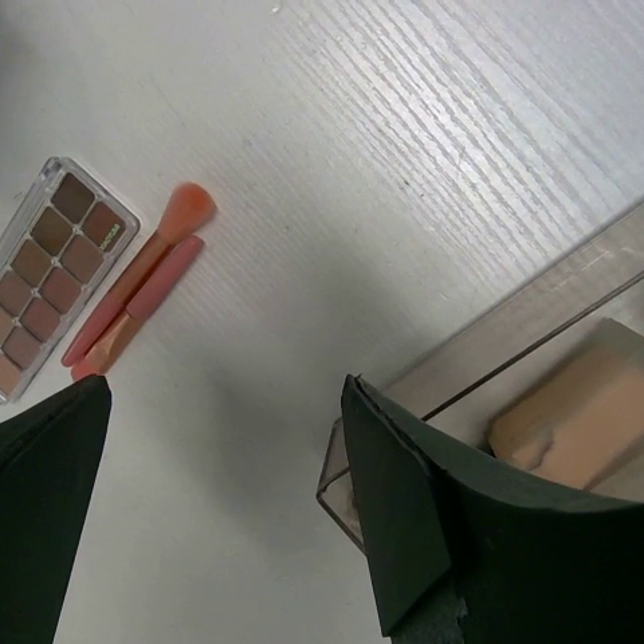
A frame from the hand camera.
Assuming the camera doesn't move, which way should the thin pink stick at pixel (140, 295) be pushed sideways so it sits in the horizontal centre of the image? right
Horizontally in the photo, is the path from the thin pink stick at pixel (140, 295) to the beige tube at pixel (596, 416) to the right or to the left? right
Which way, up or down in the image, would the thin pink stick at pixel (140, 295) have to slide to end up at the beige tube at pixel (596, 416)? down
